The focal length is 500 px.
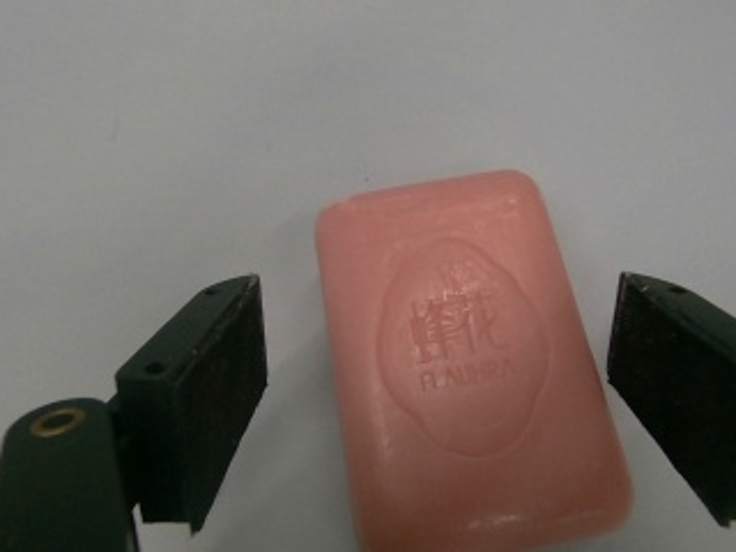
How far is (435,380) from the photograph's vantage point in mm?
96

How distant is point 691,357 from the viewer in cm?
7.2

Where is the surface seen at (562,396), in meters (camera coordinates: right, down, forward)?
(0.037, 0.023, 0.093)

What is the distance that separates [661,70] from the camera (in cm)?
14.8

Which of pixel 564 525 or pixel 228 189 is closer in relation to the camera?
pixel 564 525

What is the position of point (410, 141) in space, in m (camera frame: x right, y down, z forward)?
(0.013, -0.040, 0.147)

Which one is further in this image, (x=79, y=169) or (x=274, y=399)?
(x=79, y=169)

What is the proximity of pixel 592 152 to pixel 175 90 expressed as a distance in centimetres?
12.9

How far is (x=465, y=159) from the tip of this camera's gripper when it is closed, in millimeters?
53

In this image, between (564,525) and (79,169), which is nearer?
(564,525)

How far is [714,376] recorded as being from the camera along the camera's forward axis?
0.225 ft

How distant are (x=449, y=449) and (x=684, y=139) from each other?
11.5 cm

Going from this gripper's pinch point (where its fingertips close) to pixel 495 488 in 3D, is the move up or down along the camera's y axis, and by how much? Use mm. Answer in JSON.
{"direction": "down", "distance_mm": 31}

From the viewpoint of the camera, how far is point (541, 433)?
0.300 ft

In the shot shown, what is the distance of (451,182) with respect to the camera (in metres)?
0.113

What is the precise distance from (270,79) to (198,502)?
129 mm

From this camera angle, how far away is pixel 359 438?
0.096 m

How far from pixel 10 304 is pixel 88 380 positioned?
0.110 feet

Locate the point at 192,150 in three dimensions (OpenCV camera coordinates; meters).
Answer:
(-0.053, -0.038, 0.152)

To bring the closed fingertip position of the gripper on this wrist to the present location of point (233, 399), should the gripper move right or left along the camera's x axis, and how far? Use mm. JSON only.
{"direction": "left", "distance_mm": 36}

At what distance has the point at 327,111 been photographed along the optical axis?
0.153 meters

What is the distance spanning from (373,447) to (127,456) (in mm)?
44

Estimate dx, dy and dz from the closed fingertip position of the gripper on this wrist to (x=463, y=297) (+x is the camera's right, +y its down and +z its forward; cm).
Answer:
(0.6, -0.3, -1.2)

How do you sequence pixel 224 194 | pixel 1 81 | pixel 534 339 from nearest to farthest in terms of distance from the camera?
pixel 534 339 → pixel 224 194 → pixel 1 81

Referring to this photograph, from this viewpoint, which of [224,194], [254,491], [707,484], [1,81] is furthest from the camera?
[1,81]

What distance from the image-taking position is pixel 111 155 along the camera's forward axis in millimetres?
153

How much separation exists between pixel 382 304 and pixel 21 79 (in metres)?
0.151
